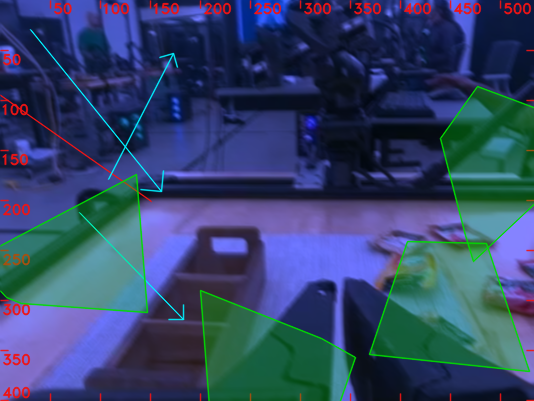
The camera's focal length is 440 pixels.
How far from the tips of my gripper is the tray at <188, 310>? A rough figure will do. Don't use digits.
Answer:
Thirteen inches
